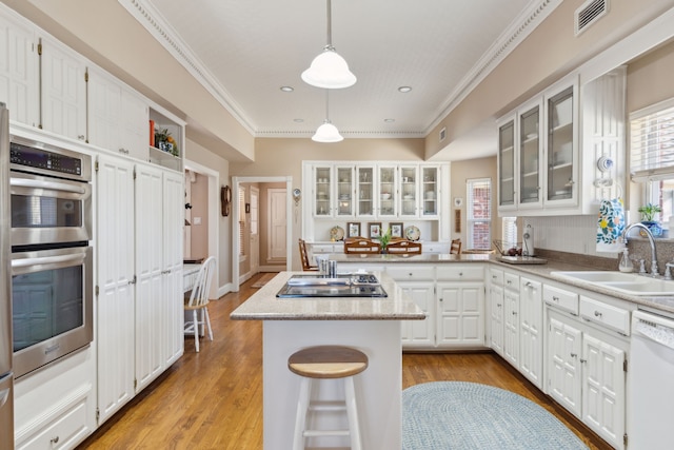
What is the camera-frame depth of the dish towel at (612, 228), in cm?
244.7
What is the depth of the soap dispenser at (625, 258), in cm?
243.2
